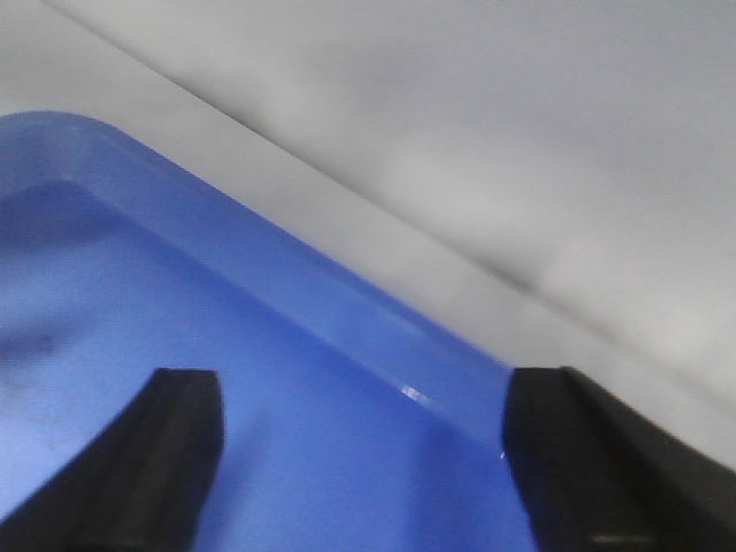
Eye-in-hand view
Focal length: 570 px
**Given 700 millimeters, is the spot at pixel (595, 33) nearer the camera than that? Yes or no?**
yes

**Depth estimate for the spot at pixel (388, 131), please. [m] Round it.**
I'd say 0.41 meters.

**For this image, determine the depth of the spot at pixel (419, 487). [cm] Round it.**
25 centimeters or so.

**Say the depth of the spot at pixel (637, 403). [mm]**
The spot at pixel (637, 403) sits about 369 millimeters away.

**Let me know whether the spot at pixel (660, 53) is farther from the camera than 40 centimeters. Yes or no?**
no

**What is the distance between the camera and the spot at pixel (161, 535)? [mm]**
It's roughly 72 millimeters from the lens.

